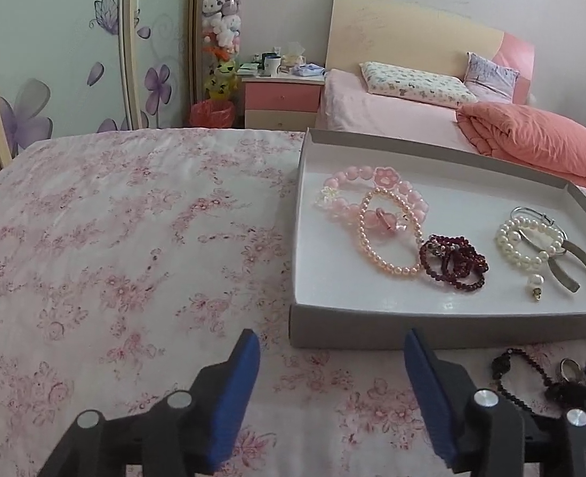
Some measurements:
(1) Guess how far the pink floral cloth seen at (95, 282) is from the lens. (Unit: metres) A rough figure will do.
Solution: 0.18 m.
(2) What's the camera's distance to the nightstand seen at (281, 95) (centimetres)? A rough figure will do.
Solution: 173 cm.
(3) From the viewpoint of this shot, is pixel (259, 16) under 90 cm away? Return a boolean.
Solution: False
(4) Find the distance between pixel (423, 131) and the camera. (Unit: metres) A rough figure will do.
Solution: 1.23 m.
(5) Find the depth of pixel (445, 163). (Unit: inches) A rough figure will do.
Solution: 12 in.
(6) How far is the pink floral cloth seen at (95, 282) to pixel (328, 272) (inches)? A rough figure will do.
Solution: 6 in.
